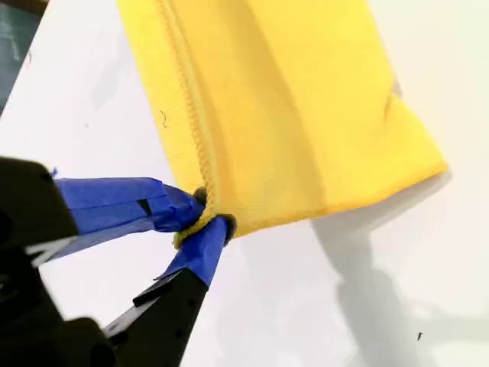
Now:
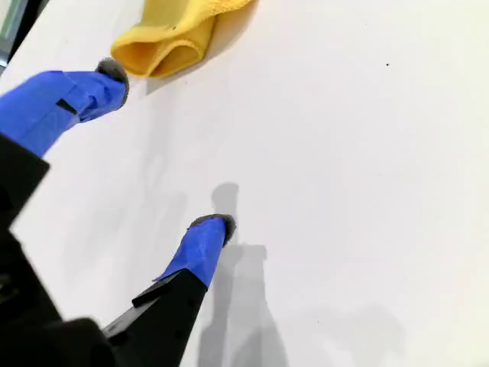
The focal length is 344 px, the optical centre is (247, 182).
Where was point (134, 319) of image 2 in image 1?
on the gripper
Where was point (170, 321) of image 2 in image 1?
on the gripper
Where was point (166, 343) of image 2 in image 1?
on the gripper
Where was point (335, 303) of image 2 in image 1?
out of view
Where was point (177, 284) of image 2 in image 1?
on the gripper
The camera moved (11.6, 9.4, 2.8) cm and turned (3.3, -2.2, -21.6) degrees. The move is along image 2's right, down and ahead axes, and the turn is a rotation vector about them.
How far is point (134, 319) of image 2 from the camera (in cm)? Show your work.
Same point in image 1: it moves with the camera, so can't triangulate
Depth by eye ~ 8.2 cm
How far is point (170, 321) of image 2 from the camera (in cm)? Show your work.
Same point in image 1: it moves with the camera, so can't triangulate
Depth by eye ~ 8.9 cm
